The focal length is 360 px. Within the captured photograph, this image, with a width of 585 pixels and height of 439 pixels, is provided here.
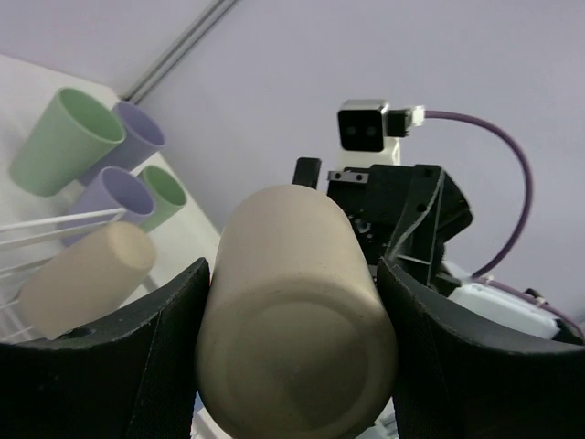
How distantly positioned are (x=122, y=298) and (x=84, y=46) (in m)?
0.585

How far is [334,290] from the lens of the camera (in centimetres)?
9.7

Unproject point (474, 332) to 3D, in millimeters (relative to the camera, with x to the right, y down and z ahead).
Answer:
(37, 23, 73)

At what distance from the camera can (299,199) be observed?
0.522 ft

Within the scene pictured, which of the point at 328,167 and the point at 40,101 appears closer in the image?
the point at 40,101

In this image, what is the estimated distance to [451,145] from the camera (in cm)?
73.4

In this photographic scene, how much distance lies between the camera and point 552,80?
0.680 metres

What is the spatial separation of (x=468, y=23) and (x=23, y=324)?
33.78 inches

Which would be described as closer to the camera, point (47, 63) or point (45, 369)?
point (45, 369)

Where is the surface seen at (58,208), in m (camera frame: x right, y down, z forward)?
(-0.319, -0.016, 0.475)

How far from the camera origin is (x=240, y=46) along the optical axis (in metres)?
0.812

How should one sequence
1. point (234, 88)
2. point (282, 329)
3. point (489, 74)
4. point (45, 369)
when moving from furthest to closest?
1. point (234, 88)
2. point (489, 74)
3. point (282, 329)
4. point (45, 369)

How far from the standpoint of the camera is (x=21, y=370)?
48mm

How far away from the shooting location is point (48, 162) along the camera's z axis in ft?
1.408

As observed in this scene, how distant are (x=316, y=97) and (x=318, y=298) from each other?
75.5 cm

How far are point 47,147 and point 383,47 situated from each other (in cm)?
63.8

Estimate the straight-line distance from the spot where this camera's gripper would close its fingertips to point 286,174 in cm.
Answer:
69.4

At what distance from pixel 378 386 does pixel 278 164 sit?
2.477 ft

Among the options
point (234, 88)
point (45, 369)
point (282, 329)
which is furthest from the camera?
point (234, 88)

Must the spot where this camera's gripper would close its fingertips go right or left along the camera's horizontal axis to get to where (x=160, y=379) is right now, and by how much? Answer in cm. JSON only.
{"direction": "left", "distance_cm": 3.2}

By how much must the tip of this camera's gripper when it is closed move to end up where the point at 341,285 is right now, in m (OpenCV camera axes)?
(0.014, -0.001, -0.052)

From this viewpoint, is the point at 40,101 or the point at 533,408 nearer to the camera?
the point at 533,408

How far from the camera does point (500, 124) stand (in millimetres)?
712

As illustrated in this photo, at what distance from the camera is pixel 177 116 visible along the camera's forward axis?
872 millimetres

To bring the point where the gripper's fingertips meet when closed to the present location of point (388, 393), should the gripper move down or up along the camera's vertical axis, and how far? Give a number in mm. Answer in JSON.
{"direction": "down", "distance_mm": 31}

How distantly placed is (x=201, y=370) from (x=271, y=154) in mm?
761

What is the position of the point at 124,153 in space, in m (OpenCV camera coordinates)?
(-0.249, -0.098, 0.514)
